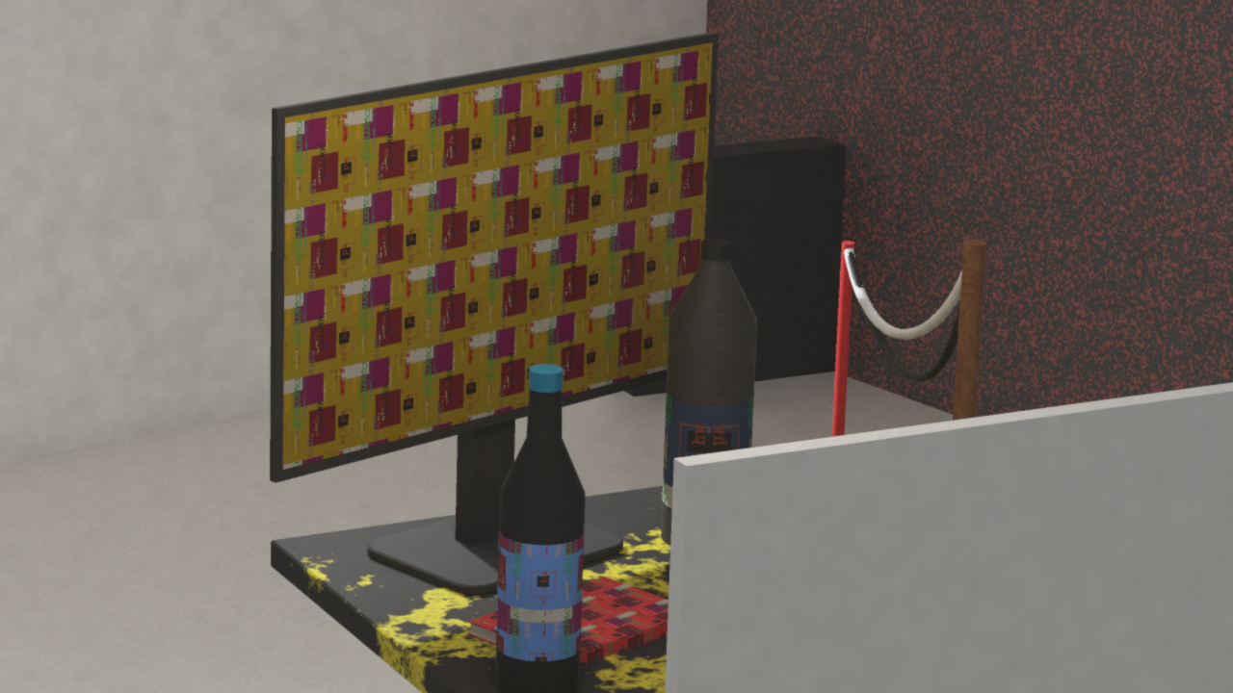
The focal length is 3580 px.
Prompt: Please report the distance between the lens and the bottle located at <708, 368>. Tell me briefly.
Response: The depth is 3.54 m.

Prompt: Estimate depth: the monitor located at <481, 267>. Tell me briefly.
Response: I'd estimate 3.47 m.

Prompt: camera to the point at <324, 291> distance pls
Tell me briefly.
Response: It's about 3.33 m away.

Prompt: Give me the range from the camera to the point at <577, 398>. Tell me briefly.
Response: Depth: 3.61 m.

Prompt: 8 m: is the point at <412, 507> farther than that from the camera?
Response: No

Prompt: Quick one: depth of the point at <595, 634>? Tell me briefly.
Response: That's 3.33 m.

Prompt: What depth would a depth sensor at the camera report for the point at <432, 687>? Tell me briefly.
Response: Maybe 3.27 m.

